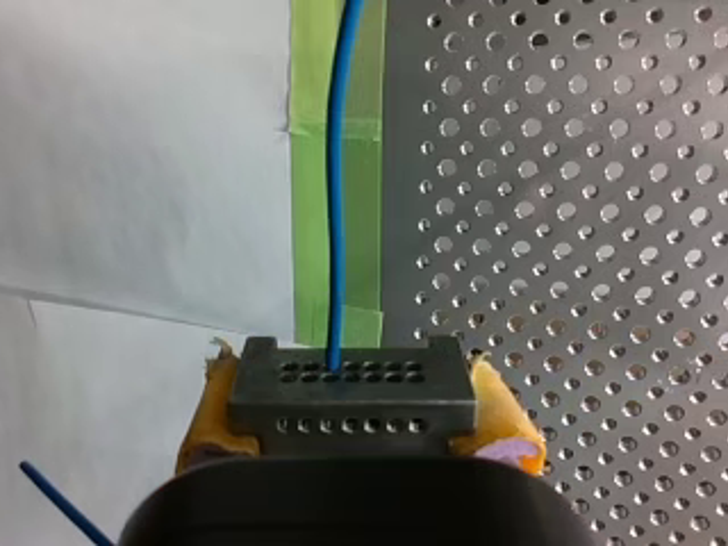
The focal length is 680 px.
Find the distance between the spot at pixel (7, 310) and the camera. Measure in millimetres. Around 448 millimetres.
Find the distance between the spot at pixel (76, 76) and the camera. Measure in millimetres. Around 396 millimetres.
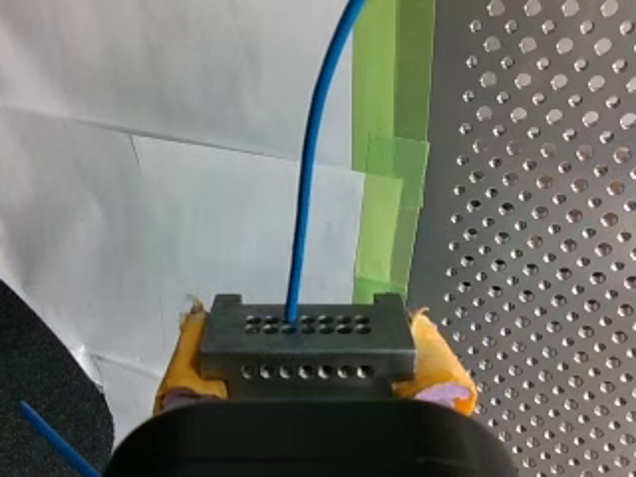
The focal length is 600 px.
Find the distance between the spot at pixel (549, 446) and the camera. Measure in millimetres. Around 449 millimetres.
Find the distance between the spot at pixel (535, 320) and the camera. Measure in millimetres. Around 415 millimetres.
